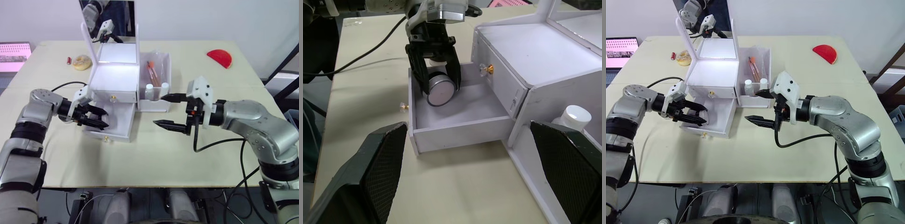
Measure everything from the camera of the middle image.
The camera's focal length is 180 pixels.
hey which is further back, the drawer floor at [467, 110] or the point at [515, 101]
the drawer floor at [467, 110]
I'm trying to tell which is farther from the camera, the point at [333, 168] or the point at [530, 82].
the point at [333, 168]
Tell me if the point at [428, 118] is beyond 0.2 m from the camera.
yes
